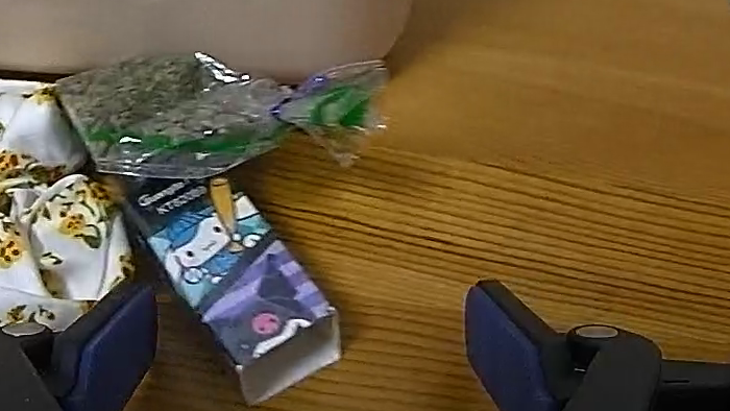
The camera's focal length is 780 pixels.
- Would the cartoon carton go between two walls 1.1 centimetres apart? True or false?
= False
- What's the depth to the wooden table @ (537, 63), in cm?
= 25
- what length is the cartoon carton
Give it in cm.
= 5
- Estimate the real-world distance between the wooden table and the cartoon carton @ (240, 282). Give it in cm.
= 14
